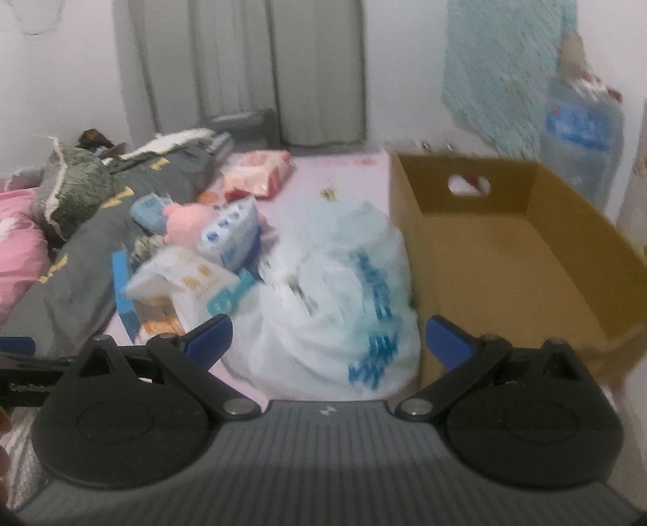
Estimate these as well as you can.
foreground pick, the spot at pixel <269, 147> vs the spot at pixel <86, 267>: the spot at pixel <86, 267>
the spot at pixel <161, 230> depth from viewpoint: 440 mm
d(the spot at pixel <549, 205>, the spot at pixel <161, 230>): 655 mm
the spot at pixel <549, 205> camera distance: 414 mm
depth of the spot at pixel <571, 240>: 355 mm
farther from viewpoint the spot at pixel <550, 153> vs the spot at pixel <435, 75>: the spot at pixel <435, 75>
